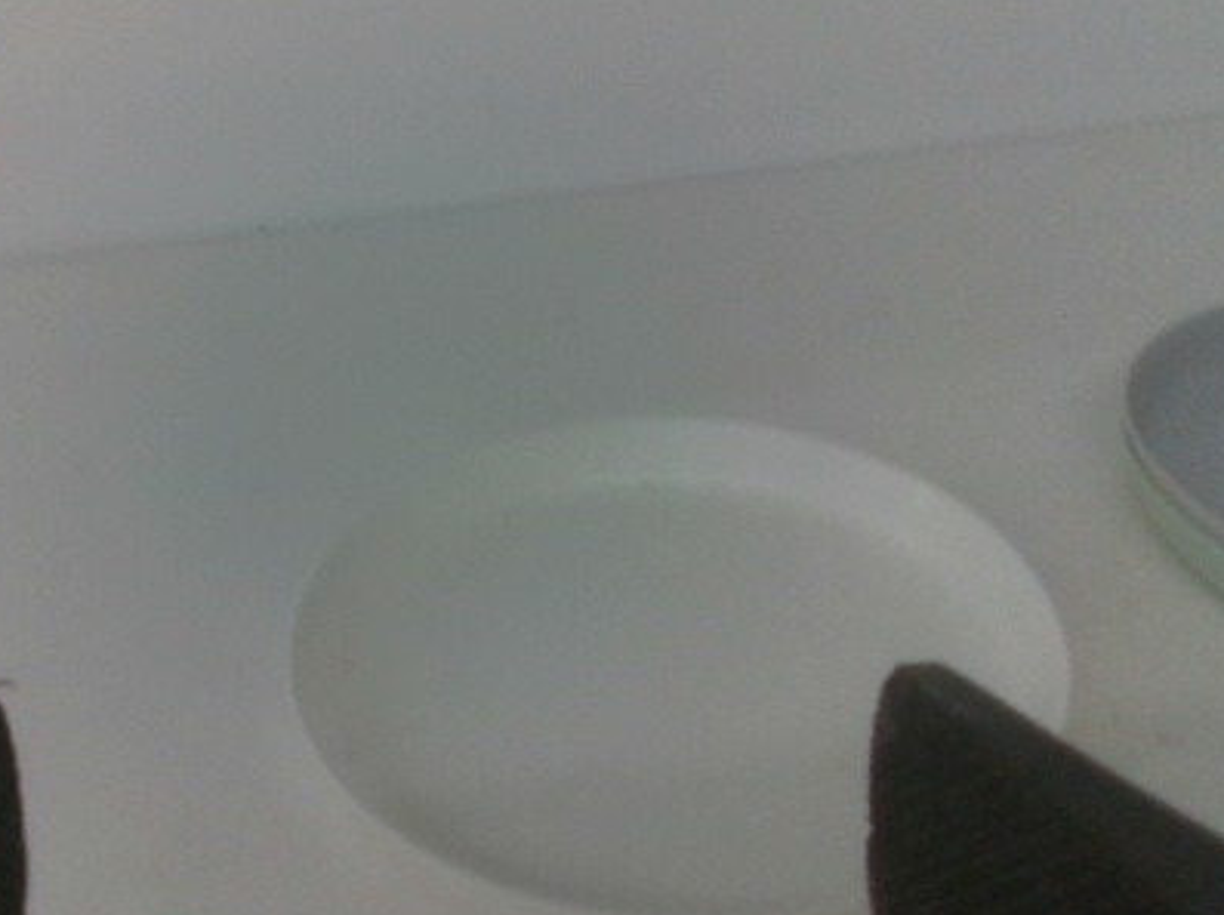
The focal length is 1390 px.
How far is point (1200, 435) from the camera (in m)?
0.41
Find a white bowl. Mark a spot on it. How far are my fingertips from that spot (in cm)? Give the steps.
Where the fingertips would meet: pixel (459, 764), depth ≈ 11.9 cm
White bowl: pixel (679, 654), depth ≈ 35.2 cm
Ahead = object depth - fingertip depth = 35.2 - 11.9 = 23.3 cm
Right of the fingertips ≈ 6.3 cm
Down from the fingertips ≈ 2.8 cm
Total distance = sqrt(ahead^2 + right^2 + down^2) = sqrt(23.3^2 + 6.3^2 + 2.8^2) = 24.3 cm
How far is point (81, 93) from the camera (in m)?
0.58
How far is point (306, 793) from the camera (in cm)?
32.7
